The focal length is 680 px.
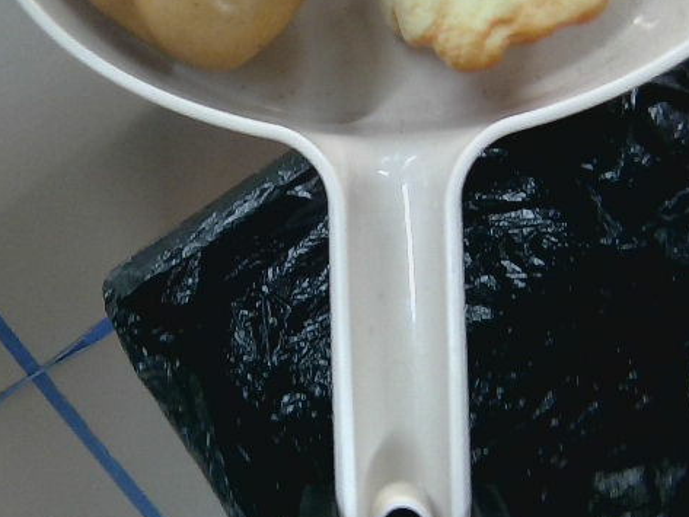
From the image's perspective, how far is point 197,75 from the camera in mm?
202

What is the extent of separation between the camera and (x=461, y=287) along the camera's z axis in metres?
0.155

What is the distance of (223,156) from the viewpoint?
43.3 centimetres

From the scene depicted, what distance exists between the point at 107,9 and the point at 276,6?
45 mm

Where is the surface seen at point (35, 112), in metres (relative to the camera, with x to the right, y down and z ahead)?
(-0.192, -0.090, 0.425)

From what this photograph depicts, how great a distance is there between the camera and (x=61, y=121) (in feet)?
1.398

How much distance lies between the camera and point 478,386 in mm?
326

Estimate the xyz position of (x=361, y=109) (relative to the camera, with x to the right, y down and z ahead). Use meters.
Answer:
(0.005, -0.044, 0.203)

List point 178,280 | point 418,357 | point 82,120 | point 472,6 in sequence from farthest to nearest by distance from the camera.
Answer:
1. point 82,120
2. point 178,280
3. point 472,6
4. point 418,357

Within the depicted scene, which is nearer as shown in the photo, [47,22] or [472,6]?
[47,22]

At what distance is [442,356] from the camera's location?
0.155 meters

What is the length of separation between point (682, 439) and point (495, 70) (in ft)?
0.734

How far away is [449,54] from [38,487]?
1.346ft

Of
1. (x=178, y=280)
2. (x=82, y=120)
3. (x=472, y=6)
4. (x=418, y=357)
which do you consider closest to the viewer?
(x=418, y=357)

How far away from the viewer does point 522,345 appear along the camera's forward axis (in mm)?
325

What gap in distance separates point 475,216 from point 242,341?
125 mm

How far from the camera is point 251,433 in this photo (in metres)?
0.321

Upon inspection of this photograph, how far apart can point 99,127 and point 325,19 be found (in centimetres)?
26.6

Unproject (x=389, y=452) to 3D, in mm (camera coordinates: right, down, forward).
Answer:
(10, 45, 154)

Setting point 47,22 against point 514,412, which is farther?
point 514,412

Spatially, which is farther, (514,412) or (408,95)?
(514,412)

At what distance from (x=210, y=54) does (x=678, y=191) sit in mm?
232

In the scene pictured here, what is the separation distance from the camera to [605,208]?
32.1 cm
